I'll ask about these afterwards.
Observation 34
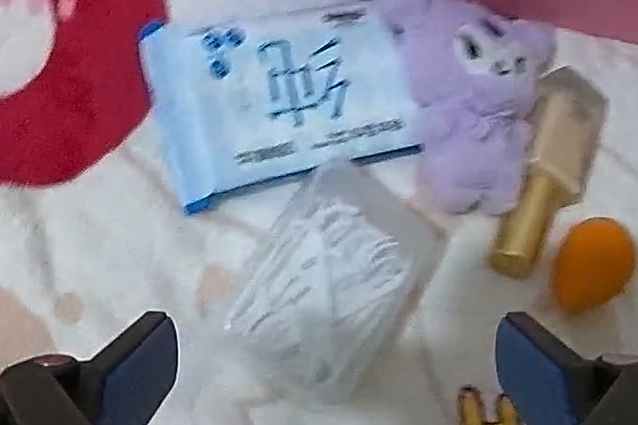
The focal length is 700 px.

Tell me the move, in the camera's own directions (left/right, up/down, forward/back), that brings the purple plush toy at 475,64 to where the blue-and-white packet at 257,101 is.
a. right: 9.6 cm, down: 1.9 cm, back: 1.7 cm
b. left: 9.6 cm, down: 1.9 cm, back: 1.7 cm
b. left: 9.6 cm, down: 1.9 cm, back: 1.7 cm
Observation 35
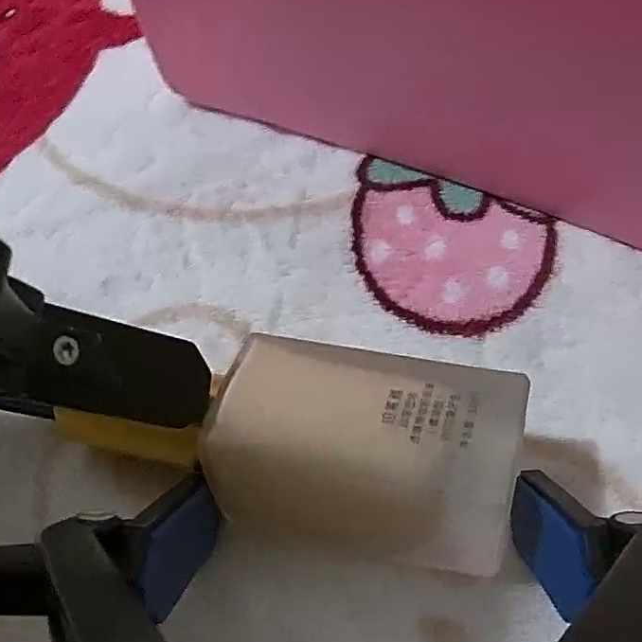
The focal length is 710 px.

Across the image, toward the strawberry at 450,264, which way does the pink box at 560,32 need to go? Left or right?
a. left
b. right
a. left
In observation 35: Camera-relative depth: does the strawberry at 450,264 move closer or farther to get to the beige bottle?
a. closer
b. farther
a. closer
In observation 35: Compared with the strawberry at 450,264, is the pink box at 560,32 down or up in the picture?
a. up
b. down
a. up
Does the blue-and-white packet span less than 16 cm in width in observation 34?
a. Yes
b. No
a. Yes
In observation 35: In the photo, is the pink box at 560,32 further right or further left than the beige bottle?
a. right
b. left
a. right
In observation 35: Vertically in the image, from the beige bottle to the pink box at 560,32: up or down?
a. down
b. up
b. up
